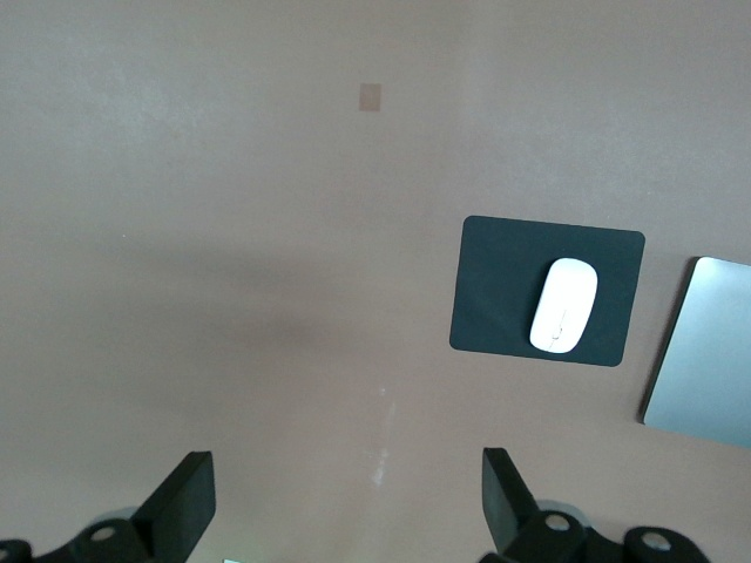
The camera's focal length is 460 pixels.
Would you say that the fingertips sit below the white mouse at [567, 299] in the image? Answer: Yes.
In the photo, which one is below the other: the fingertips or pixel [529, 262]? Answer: The fingertips.
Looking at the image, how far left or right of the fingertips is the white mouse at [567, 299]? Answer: 22.2 centimetres to the right.
